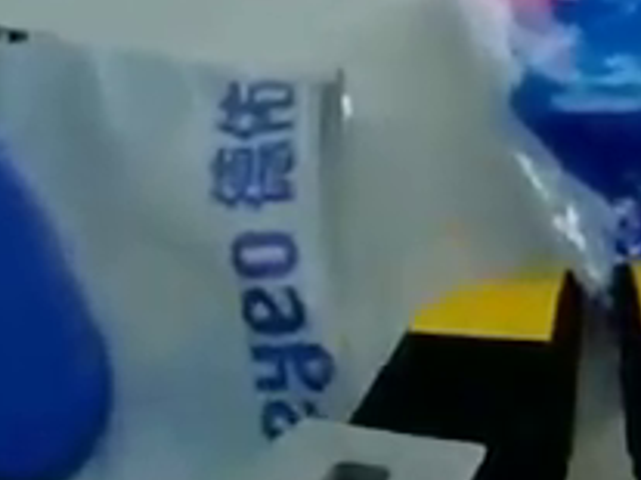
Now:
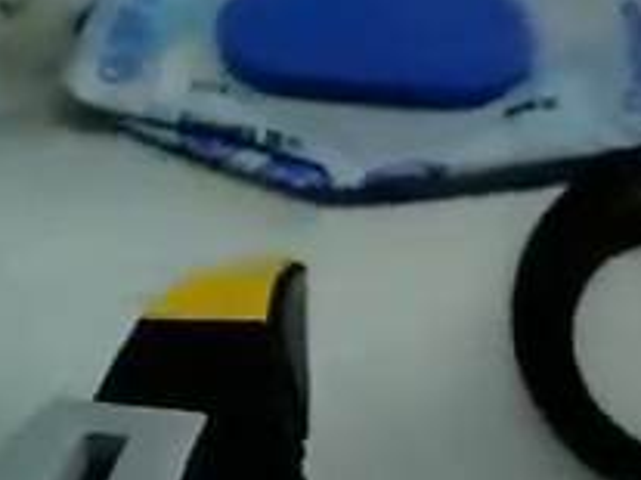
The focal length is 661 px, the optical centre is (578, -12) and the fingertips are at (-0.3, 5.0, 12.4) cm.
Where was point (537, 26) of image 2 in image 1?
[103, 325]
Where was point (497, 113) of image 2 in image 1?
out of view
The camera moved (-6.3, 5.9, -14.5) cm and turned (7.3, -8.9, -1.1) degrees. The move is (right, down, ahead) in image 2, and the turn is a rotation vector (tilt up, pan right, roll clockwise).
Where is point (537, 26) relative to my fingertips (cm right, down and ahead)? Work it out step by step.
Match in image 1: (103, 325)
Lens distortion: too large to triangulate
Depth ≈ 23.6 cm
Right of the camera = (x − centre x) × depth / focal length = (537 − 578) × 23.6 / 661 = -1.5 cm
Down from the camera = (y − centre y) × depth / focal length = (26 − (-12)) × 23.6 / 661 = 1.4 cm
Offset = (right, down, depth) − fingertips = (-1.5, 1.4, 23.6) − (-0.3, 5.0, 12.4) = (-1.2, -3.6, 11.2) cm
If I closed now, would that point be between the fingertips? no
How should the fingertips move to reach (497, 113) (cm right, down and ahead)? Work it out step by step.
Match in image 1: out of view, so can't triangulate
Depth ≈ 20.9 cm
Right of the camera = (x − centre x) × depth / focal length = (497 − 578) × 20.9 / 661 = -2.6 cm
Down from the camera = (y − centre y) × depth / focal length = (113 − (-12)) × 20.9 / 661 = 4.0 cm
Offset = (right, down, depth) − fingertips = (-2.6, 4.0, 20.9) − (-0.3, 5.0, 12.4) = (-2.3, -1.0, 8.5) cm
If I closed now, would that point be between the fingertips? no
